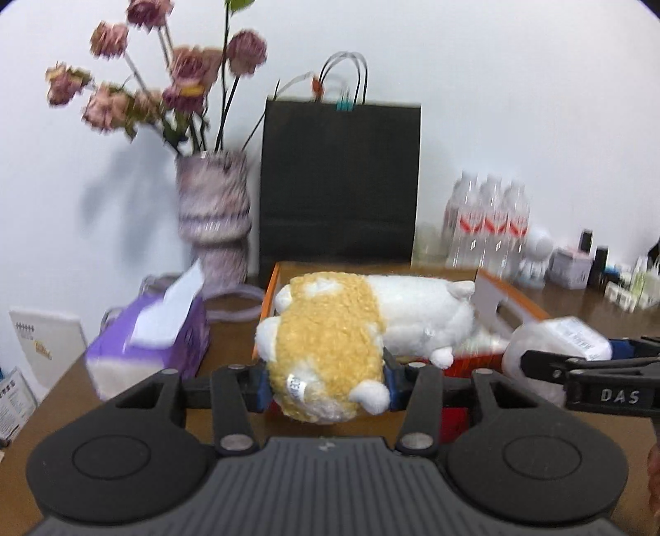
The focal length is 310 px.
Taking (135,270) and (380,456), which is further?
(135,270)

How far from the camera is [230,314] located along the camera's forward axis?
42.7 centimetres

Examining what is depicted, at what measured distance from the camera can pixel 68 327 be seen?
65.0 centimetres

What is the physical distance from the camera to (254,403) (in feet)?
0.332

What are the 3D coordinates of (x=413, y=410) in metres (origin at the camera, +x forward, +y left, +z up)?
(0.074, -0.023, -0.035)

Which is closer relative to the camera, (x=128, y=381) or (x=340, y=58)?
(x=128, y=381)

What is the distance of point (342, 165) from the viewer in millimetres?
457

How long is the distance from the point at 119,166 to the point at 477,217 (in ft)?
2.468

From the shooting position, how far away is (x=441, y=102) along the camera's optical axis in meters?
0.512

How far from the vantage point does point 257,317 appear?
1.436 ft

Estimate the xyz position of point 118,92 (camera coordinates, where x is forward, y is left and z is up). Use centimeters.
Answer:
(29.8, 29.2, 25.7)

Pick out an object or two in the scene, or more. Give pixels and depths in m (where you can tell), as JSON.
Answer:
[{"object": "black paper bag", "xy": [338, 181], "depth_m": 0.464}, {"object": "purple tissue pack", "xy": [152, 337], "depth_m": 0.236}, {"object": "tub", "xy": [553, 342]}, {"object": "open orange cardboard box", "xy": [270, 297]}, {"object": "yellow-and-white plush toy", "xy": [342, 330], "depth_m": 0.123}]

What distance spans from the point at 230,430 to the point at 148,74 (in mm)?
694

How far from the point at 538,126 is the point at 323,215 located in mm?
554

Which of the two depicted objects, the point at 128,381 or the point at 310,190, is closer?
the point at 128,381

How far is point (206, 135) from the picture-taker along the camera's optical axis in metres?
0.519

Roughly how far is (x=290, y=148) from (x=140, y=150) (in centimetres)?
34.9

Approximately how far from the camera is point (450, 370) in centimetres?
24.7
